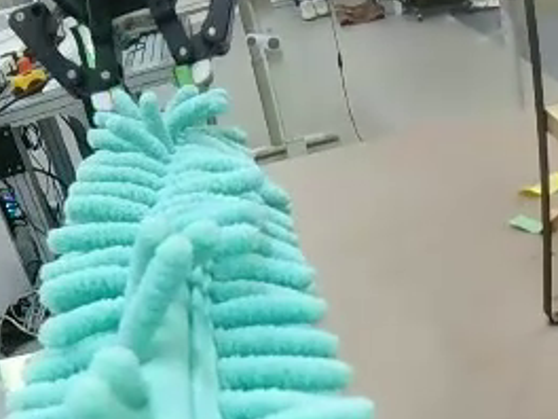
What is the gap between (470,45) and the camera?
429.6 centimetres

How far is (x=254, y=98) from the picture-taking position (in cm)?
370.4

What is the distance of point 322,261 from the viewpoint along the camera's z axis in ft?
2.181

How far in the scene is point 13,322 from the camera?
232.4cm

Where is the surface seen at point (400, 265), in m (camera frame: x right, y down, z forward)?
(0.102, 0.045, 0.633)

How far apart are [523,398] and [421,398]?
0.221 feet

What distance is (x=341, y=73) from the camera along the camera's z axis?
412.2 centimetres

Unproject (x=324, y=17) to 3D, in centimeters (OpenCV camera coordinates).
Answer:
(35.2, -139.3, 544.5)

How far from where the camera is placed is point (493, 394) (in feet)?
1.548

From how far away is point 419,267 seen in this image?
0.626 m

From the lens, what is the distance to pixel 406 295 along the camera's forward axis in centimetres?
59.3

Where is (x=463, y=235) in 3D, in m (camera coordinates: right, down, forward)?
(0.162, 0.020, 0.654)

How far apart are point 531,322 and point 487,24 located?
447.3cm

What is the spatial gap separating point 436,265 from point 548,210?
15.8 cm

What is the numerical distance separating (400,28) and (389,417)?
4.677 meters

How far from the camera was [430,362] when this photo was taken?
51.4cm
